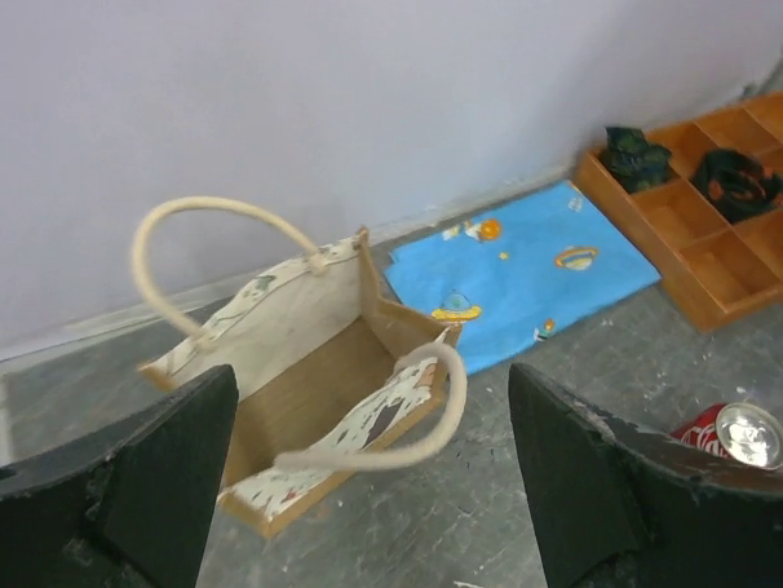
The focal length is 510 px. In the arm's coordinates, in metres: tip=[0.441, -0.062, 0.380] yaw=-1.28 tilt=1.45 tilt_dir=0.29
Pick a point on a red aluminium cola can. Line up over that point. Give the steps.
Red aluminium cola can: at (741, 432)
Going straight down, the gripper lands at: (382, 546)
Offset right in the image ≈ 0.285 m
Offset up in the image ≈ 0.062 m
Image right, in the arm's axes = (cos(yaw), sin(yaw)) = (cos(-1.28), sin(-1.28)) = (0.287, -0.958)
Image up, in the arm's axes = (-sin(yaw), cos(yaw)) = (0.958, 0.287)
Move = offset right * image right + offset up * image up = 0.285 * (0.287, -0.958) + 0.062 * (0.958, 0.287) = (0.141, -0.255) m
New position = tip + move = (0.441, -0.062) + (0.141, -0.255) = (0.582, -0.317) m
Distance to move = sqrt(0.141^2 + (-0.255)^2) = 0.291 m
Lined up already (within 0.02 m)? 0.291 >= 0.02, so no
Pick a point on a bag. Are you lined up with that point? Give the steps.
Bag: at (336, 366)
Going straight down, the gripper lands at: (382, 546)
Offset right in the image ≈ -0.045 m
Offset up in the image ≈ 0.176 m
Image right, in the arm's axes = (cos(yaw), sin(yaw)) = (cos(-1.28), sin(-1.28)) = (0.287, -0.958)
Image up, in the arm's axes = (-sin(yaw), cos(yaw)) = (0.958, 0.287)
Move = offset right * image right + offset up * image up = -0.045 * (0.287, -0.958) + 0.176 * (0.958, 0.287) = (0.156, 0.094) m
New position = tip + move = (0.441, -0.062) + (0.156, 0.094) = (0.597, 0.032) m
Distance to move = sqrt(0.156^2 + 0.094^2) = 0.182 m
Lined up (within 0.02 m)? 0.182 >= 0.02, so no
